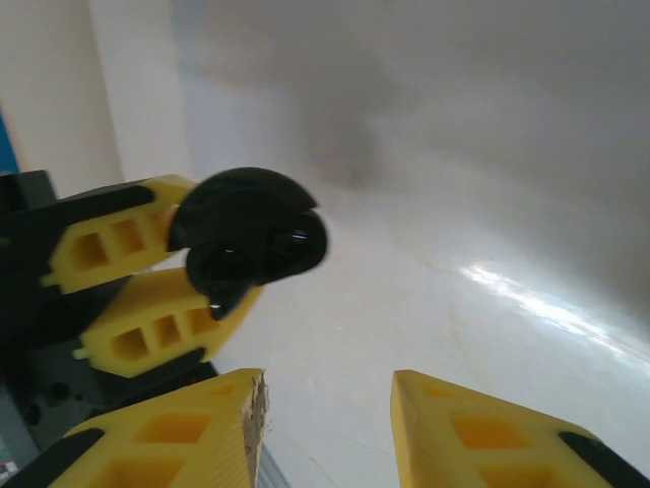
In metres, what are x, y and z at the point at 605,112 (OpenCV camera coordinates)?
(0.062, -0.028, 0.086)

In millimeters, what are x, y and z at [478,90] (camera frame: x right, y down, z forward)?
(43, -42, 109)

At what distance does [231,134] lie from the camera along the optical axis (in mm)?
247

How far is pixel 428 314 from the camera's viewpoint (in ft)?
0.48

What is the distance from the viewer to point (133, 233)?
125 mm

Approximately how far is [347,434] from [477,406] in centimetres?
16.9

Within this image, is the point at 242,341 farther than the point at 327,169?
Yes

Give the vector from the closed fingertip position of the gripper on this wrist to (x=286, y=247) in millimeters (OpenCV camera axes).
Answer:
(-13, -32, 35)

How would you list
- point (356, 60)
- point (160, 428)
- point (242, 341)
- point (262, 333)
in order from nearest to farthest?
point (160, 428) → point (356, 60) → point (262, 333) → point (242, 341)

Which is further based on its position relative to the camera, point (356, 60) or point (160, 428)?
point (356, 60)

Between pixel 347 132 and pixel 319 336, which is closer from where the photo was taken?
pixel 347 132

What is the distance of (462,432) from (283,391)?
0.23 metres

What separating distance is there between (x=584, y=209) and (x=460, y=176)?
3.5 centimetres

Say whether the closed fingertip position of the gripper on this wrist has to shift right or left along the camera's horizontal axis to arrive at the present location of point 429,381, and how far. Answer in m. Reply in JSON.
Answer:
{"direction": "right", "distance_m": 0.020}

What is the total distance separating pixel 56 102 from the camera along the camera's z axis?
22.65 inches

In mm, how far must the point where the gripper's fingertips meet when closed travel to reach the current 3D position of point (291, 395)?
195

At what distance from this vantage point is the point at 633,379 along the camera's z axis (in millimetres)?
95

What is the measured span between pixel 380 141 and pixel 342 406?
0.15m

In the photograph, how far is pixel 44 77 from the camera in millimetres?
556

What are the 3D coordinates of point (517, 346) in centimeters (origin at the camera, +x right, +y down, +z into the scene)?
(5.9, 3.1, 11.9)

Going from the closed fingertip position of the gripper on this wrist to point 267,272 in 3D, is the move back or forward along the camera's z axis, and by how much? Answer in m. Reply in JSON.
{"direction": "forward", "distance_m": 0.037}

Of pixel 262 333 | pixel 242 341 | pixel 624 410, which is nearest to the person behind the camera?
pixel 624 410

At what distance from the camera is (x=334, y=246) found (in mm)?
185

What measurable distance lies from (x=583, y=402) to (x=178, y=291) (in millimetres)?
127

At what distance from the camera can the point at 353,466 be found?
0.22m

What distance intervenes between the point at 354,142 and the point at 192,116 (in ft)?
0.61

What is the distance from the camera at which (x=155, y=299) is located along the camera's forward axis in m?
0.14
